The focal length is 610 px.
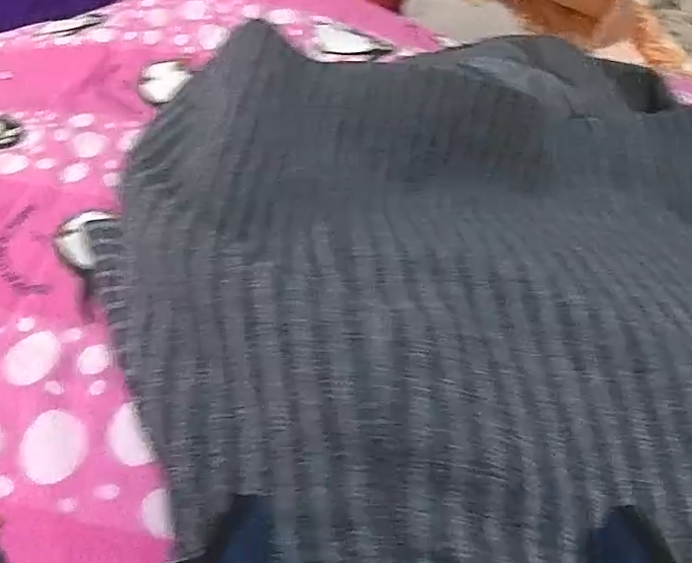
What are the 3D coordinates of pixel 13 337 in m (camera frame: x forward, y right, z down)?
(0.172, -0.106, 0.014)

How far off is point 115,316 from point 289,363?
65 millimetres

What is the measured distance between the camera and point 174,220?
7.89 inches

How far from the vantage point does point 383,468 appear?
133mm

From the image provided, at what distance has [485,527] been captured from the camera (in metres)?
0.12

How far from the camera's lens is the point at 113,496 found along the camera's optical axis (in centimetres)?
13.7

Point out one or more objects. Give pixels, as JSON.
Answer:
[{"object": "dark grey pinstriped garment", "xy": [491, 336]}]

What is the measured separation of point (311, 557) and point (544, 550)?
0.168 feet

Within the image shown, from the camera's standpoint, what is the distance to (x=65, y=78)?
0.31 meters

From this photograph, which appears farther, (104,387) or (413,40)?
(413,40)

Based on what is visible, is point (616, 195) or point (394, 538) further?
point (616, 195)

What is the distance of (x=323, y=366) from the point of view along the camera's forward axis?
0.15 metres

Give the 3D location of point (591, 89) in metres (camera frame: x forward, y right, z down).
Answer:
(0.304, 0.130, -0.110)

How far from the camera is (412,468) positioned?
133mm

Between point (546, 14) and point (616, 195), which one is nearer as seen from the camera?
point (616, 195)

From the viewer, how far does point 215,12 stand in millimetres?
361

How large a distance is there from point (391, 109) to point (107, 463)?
0.593 feet

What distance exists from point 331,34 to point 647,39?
0.60 m
